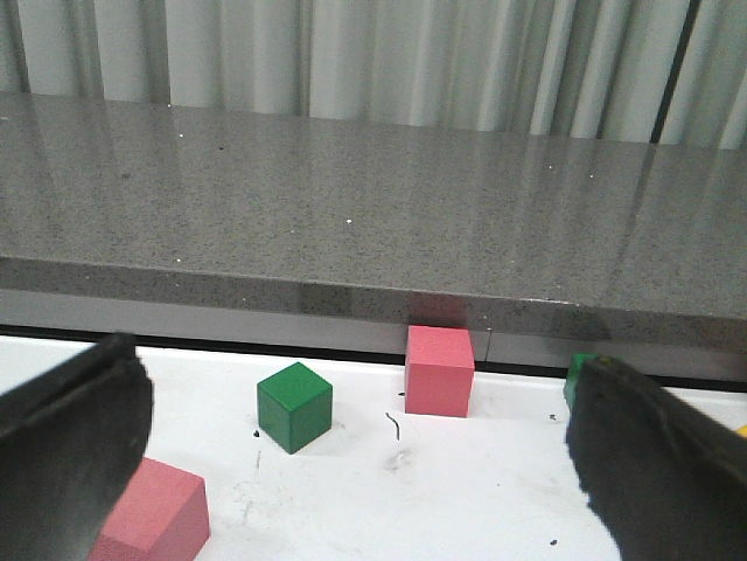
A string stretched from the dark green cube seen at column 294, row 397 to the large pink cube seen at column 439, row 365 would measure 13.1 cm.
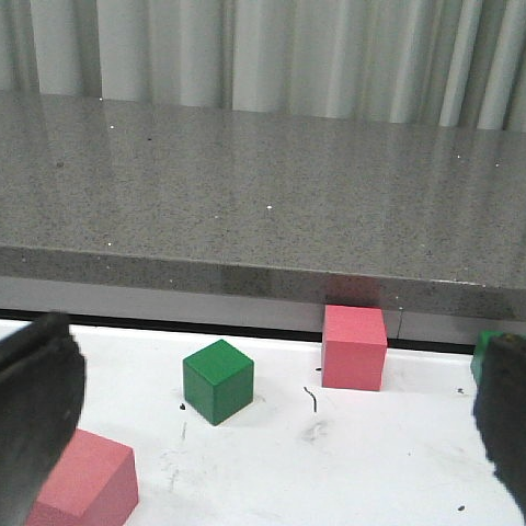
A string stretched from the large pink cube seen at column 354, row 339 to the dark green cube seen at column 218, row 373 would measure 13.4 cm.
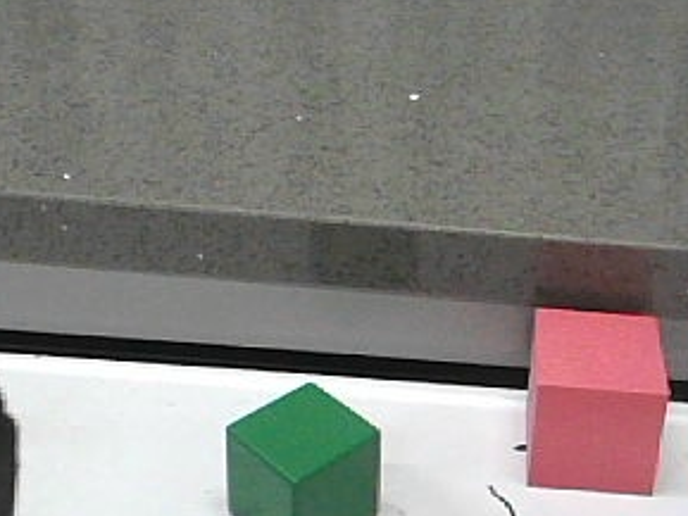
A string stretched from the dark green cube seen at column 305, row 455 to the large pink cube seen at column 596, row 360 would measure 14.0 cm.
